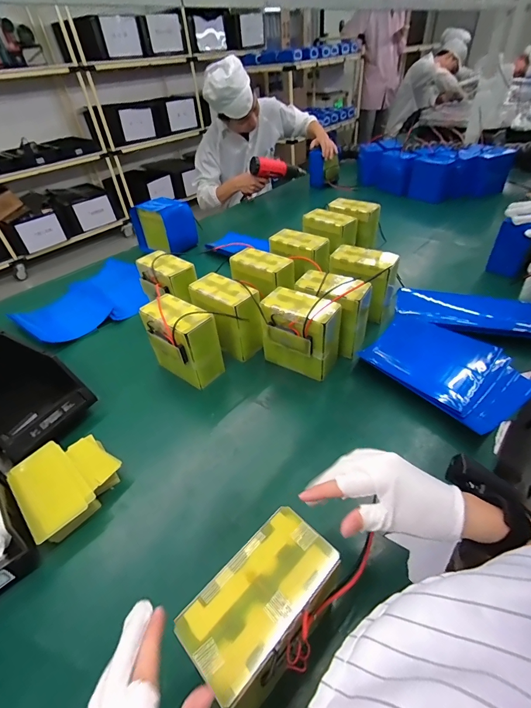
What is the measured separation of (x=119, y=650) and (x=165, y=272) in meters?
0.669

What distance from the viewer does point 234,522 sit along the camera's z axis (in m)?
0.487

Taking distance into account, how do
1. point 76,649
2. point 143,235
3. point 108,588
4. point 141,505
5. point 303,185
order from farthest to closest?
1. point 303,185
2. point 143,235
3. point 141,505
4. point 108,588
5. point 76,649

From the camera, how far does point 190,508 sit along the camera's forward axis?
50.5 centimetres

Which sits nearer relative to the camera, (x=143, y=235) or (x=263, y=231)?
(x=143, y=235)

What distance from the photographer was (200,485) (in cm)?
53.0

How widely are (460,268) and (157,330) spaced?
0.955 meters

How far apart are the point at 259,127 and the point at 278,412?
1.612 m

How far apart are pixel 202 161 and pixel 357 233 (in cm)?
103.3

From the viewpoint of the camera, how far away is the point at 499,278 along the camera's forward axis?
3.097 feet

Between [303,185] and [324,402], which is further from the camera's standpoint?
[303,185]

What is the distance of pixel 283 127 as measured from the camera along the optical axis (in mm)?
1798

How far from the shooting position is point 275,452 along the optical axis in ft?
1.861

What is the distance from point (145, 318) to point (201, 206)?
1.335 meters

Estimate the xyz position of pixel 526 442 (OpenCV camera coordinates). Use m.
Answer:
(1.121, 0.378, 1.441)

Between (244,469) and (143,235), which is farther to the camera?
(143,235)

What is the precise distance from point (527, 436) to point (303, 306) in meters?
1.390

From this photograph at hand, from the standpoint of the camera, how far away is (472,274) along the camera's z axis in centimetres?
100.9

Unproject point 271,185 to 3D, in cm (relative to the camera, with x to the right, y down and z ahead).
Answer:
(3.1, -94.3, 188.2)

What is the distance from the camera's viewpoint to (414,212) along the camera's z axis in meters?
1.384

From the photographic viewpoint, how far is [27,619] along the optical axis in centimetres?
40.2

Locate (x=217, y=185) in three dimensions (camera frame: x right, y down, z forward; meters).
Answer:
(-0.236, -0.832, 1.661)

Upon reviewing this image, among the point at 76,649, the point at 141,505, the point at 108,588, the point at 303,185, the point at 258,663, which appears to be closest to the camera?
the point at 258,663
